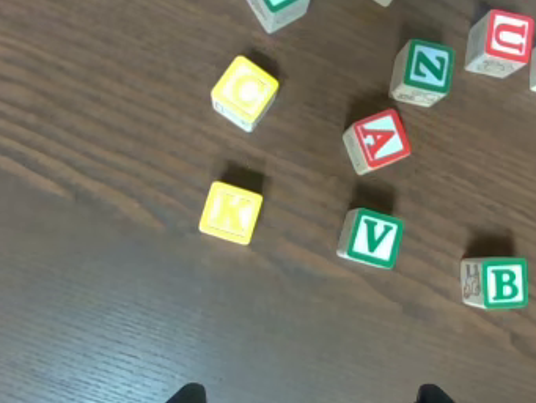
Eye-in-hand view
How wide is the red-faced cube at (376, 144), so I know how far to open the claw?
3.7 cm or so.

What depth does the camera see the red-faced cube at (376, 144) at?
It's 30.7 cm away.

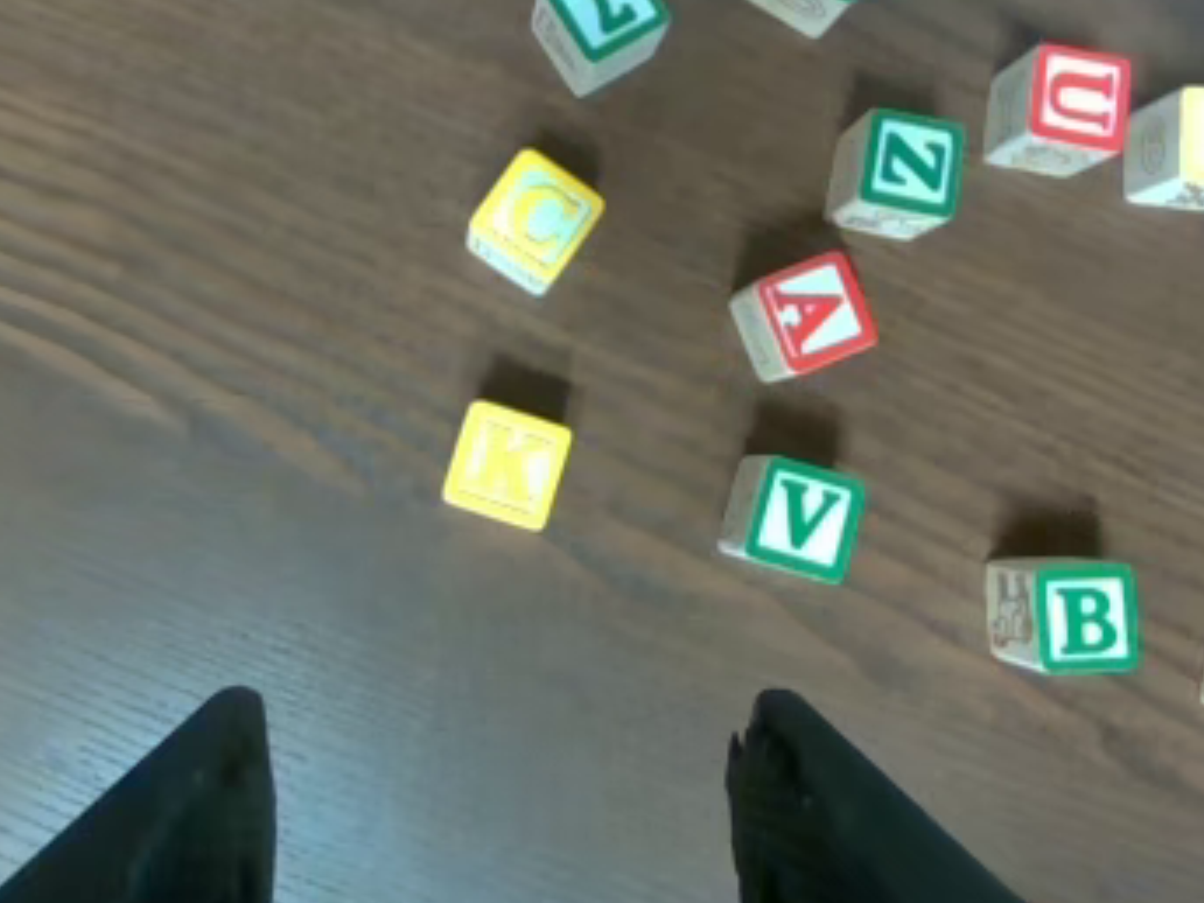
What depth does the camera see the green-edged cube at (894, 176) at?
It's 33.7 cm away.

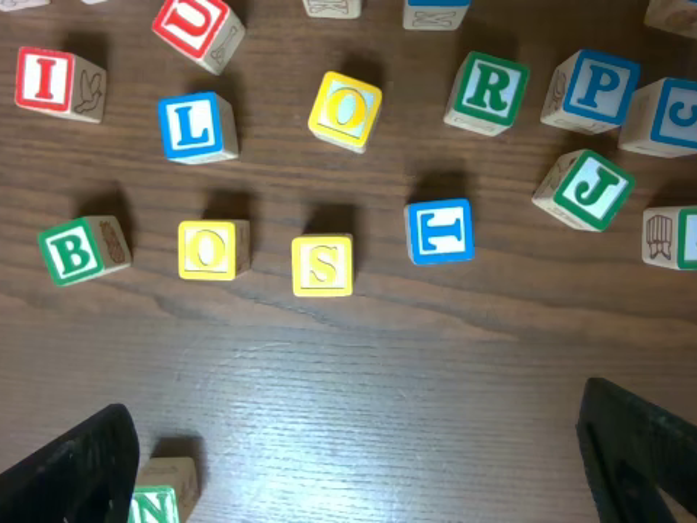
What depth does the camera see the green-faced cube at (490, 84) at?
It's 22.4 cm away.

